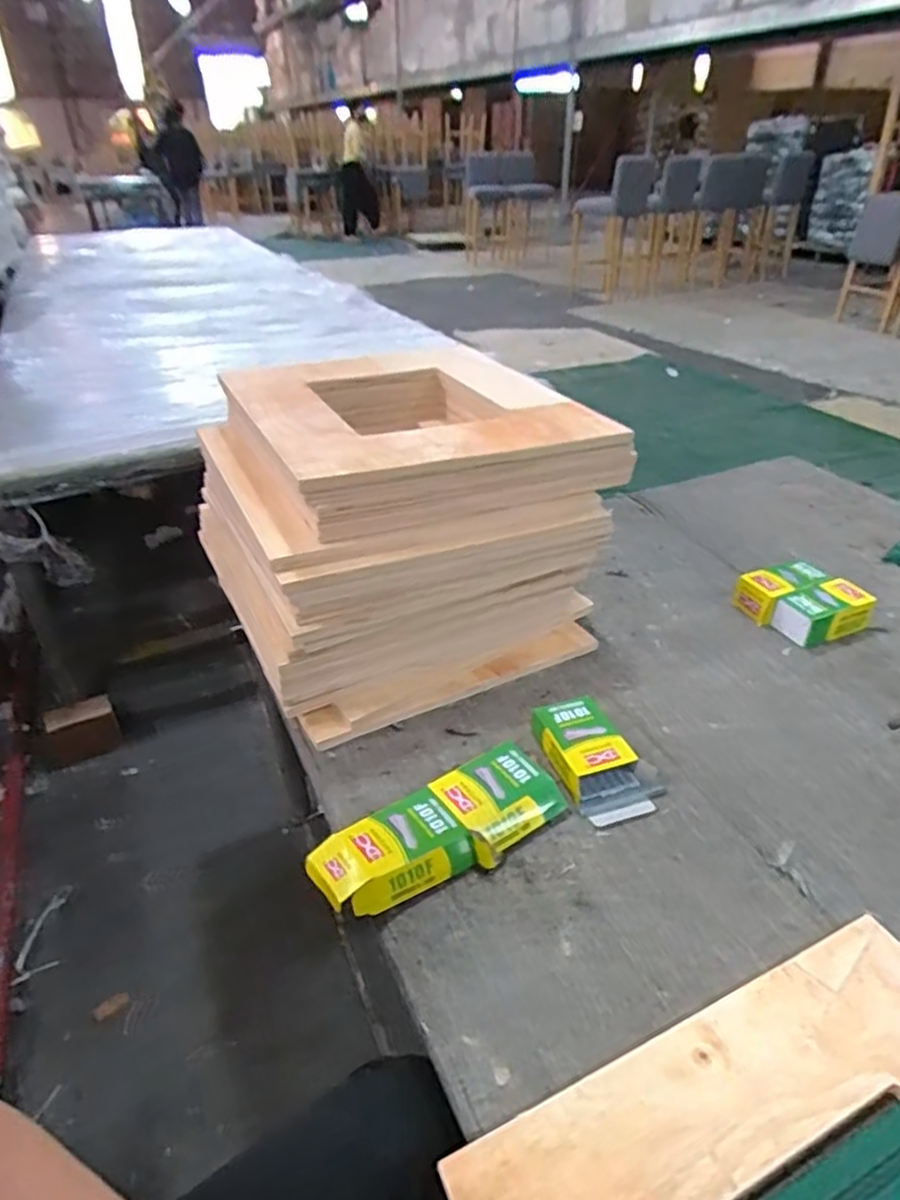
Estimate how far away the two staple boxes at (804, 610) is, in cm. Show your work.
Endpoints: (742, 573), (860, 633)
Physical span ~ 19.2 cm
Apparent span = sqrt((860 - 742)**2 + (633 - 573)**2) = 132 px
Focal length ~ 700 px
Distance from the camera = focal length * physical span / apparent span = 700 * 19.2 / 132 = 101.8 cm
